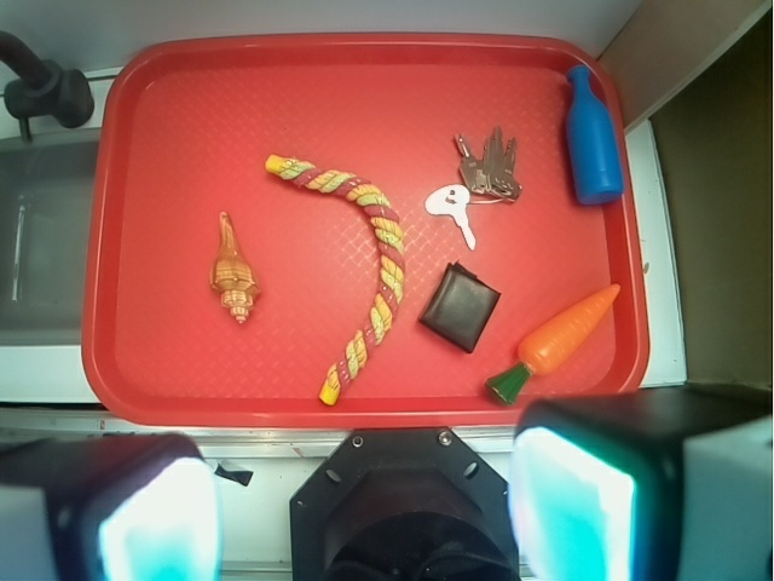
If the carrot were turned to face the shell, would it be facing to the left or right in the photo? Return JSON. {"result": "left"}
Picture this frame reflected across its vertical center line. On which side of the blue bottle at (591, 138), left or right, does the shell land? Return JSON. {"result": "right"}
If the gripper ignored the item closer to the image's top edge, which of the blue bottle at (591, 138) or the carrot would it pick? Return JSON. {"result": "the carrot"}
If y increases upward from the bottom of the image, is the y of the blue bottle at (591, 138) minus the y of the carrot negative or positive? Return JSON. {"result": "positive"}
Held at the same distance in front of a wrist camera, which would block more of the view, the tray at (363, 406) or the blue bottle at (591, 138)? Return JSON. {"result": "the tray"}
